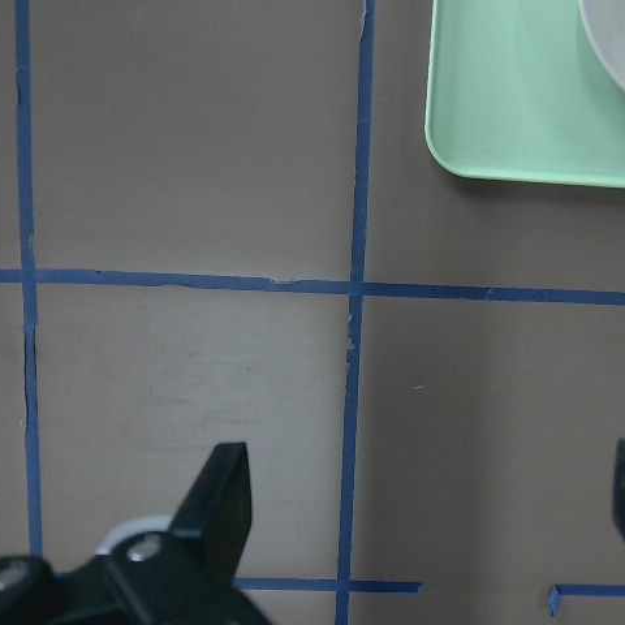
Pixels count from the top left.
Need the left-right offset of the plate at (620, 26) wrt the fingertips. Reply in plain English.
5.8 inches to the right.

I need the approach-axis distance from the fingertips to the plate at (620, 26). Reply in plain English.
Estimated 12.6 inches.

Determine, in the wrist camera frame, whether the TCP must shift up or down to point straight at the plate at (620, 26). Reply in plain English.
The gripper should go up.

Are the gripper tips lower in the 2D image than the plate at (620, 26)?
Yes.

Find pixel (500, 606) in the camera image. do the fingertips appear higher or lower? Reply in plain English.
In the camera image, the fingertips appear higher than pixel (500, 606).

